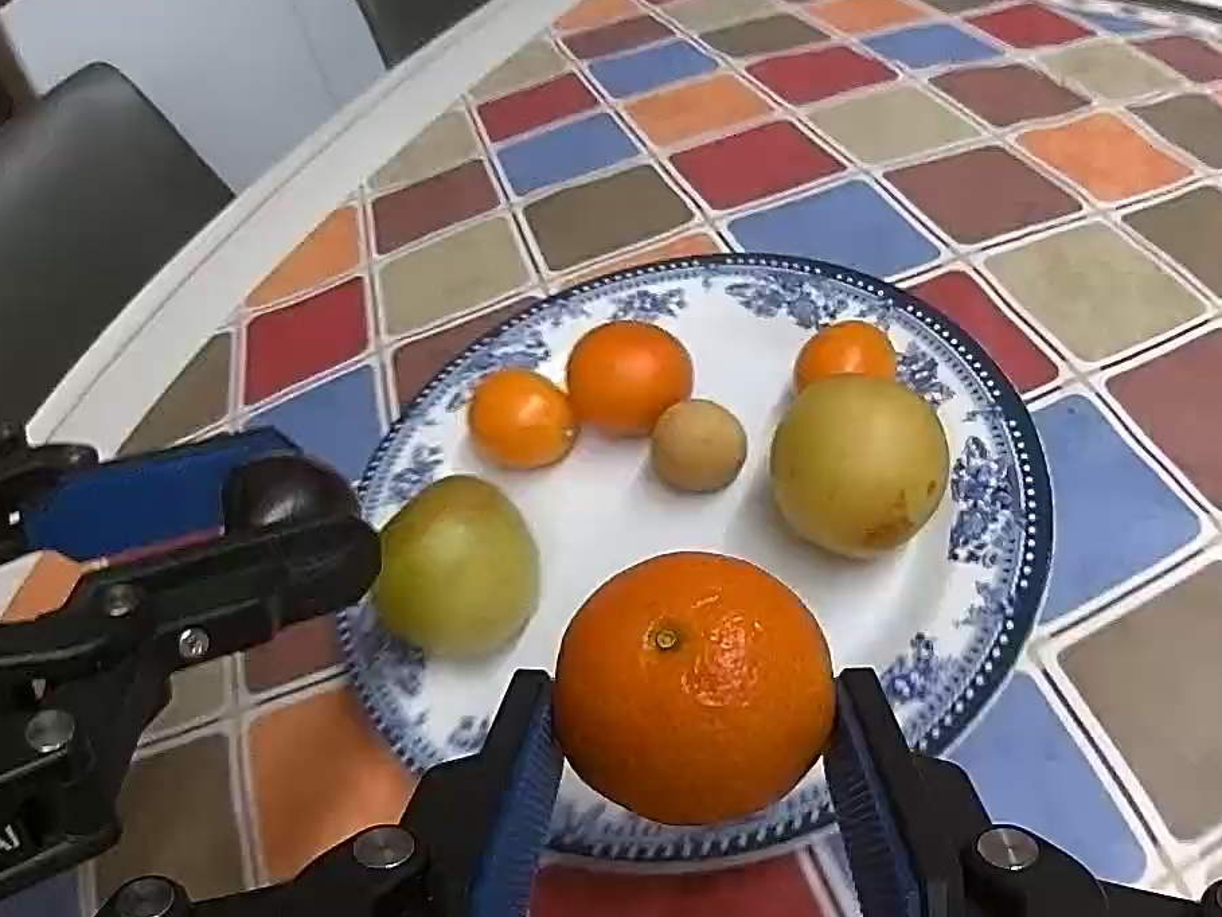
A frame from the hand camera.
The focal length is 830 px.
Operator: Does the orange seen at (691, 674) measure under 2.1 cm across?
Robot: no
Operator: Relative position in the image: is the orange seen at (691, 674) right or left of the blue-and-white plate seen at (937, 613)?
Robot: left
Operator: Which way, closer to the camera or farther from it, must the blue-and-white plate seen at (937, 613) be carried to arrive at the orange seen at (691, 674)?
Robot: closer
